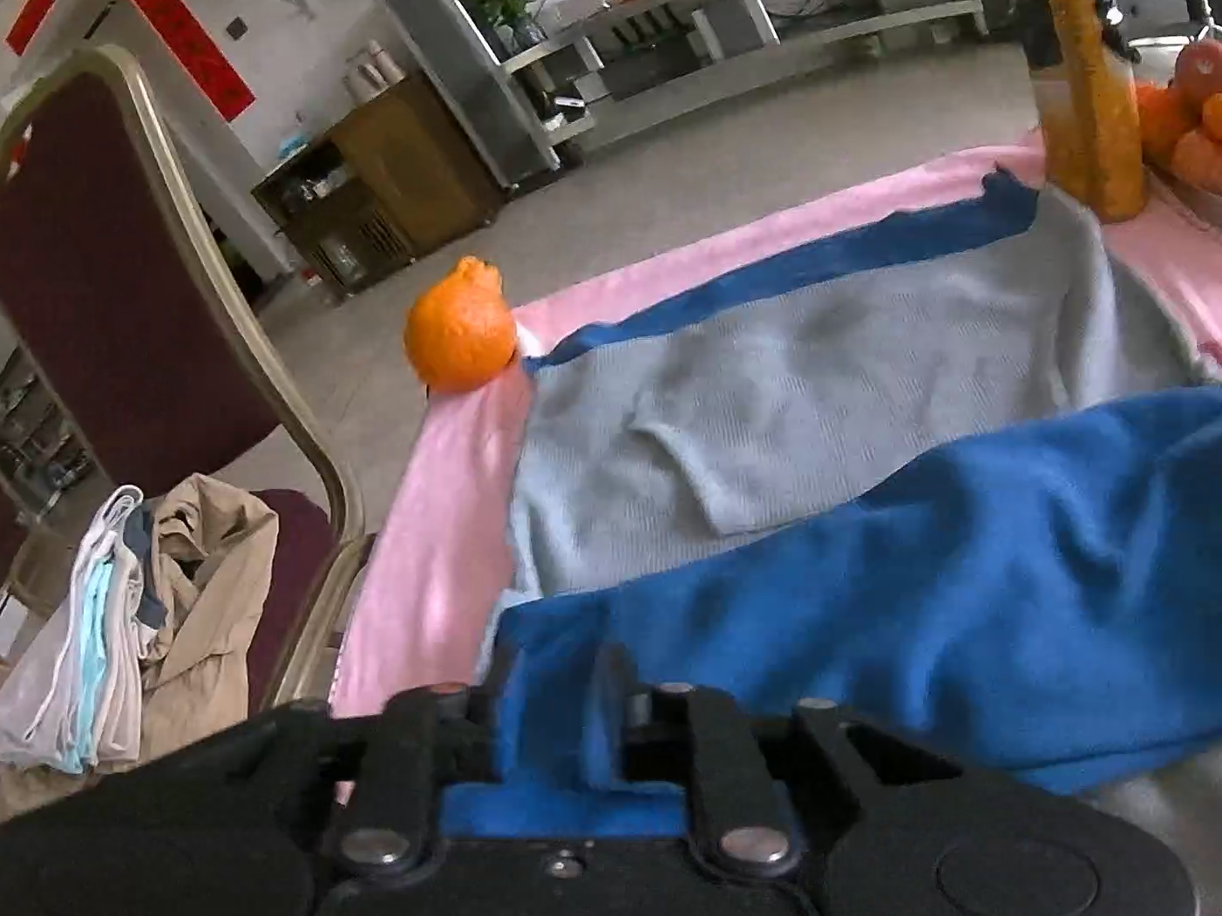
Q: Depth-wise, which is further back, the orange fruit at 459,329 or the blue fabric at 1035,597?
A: orange fruit
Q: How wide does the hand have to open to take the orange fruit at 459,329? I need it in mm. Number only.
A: 94
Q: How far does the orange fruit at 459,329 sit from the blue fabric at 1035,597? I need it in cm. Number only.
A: 43
